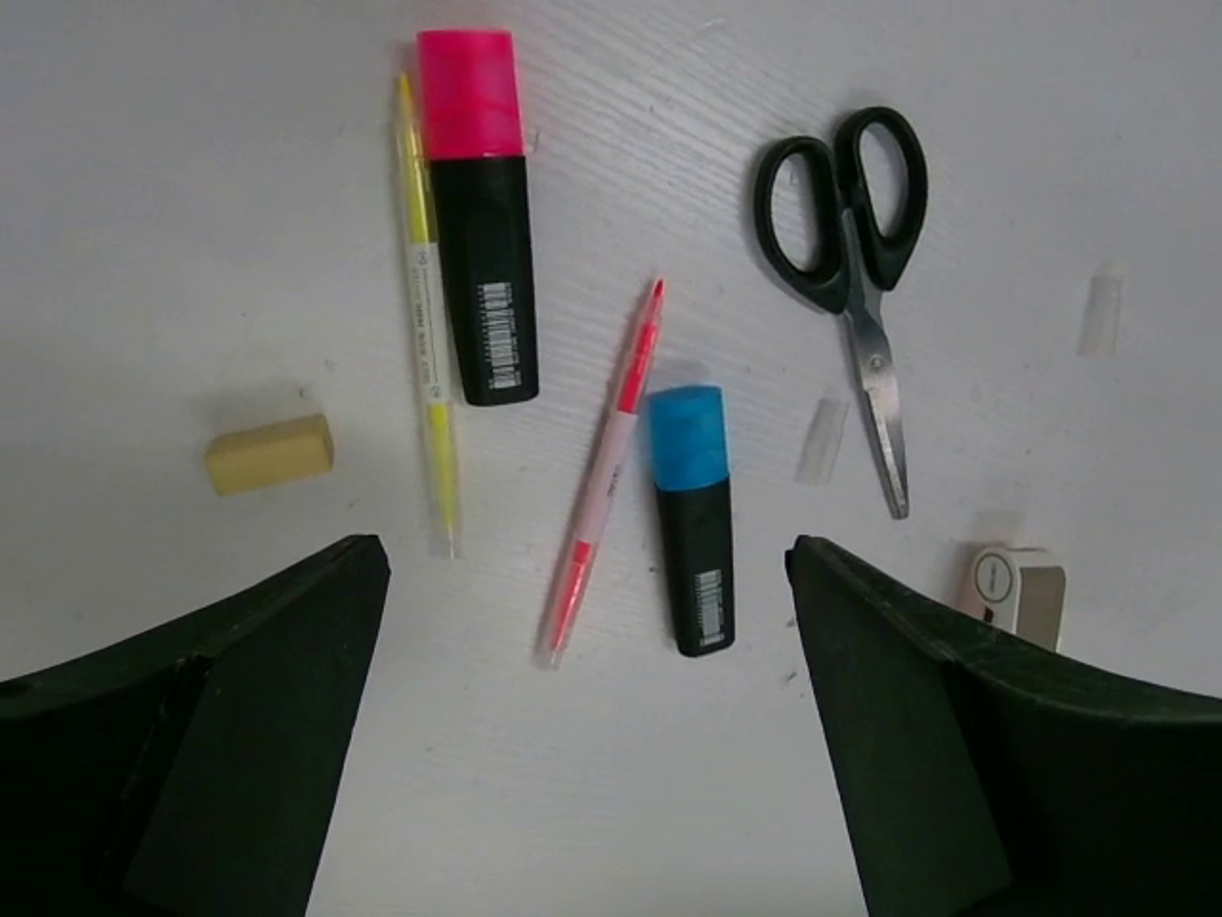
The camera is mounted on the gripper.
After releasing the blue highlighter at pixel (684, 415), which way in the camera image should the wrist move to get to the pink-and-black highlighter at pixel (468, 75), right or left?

left

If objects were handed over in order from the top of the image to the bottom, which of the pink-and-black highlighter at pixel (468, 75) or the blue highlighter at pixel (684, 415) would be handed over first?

the pink-and-black highlighter

